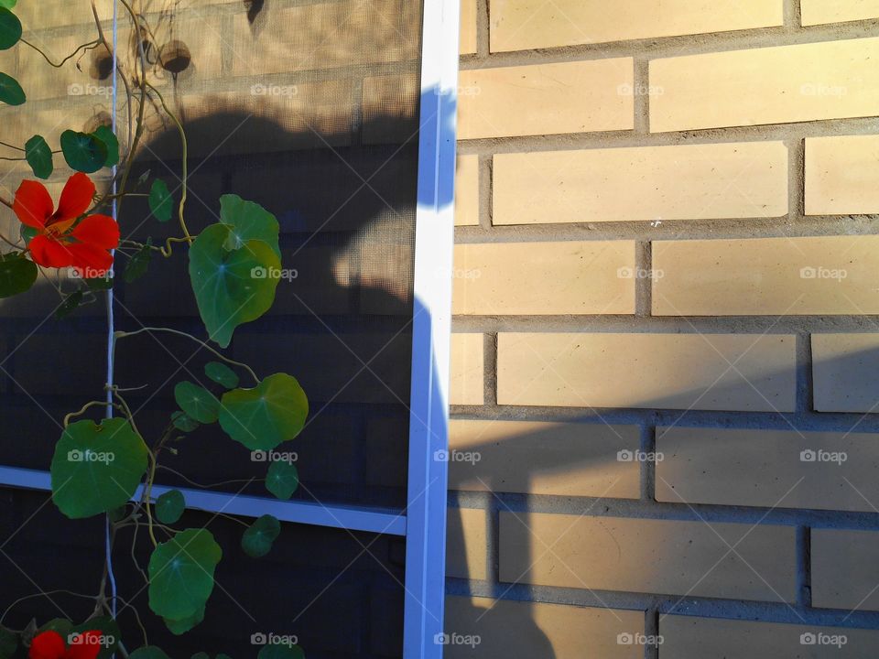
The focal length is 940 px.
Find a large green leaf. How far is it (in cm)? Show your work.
Position in the image: (231, 281)
Endpoints: (226, 225), (228, 344)
Size in pixels = √((228 - 226)² + (344 - 225)²) = 119 px
Real size ≈ 7.1 cm
Distance = focal length × real size / size in pixels = 940 × 7.1 / 119 = 56.1 cm
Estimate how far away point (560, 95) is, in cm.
68.0
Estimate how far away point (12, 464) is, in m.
0.768
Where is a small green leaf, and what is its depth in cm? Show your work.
Position in the image: (96, 467)
Endpoints: (60, 510), (130, 424)
Size in pixels = √((130 - 60)² + (510 - 424)²) = 111 px
Real size ≈ 6.7 cm
Distance = focal length × real size / size in pixels = 940 × 6.7 / 111 = 56.7 cm
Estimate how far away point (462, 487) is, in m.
0.682
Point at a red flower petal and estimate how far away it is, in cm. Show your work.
Position in the image: (74, 198)
Endpoints: (53, 223), (87, 177)
Size in pixels = √((87 - 53)² + (223 - 177)²) = 57 px
Real size ≈ 3.6 cm
Distance = focal length × real size / size in pixels = 940 × 3.6 / 57 = 59.4 cm
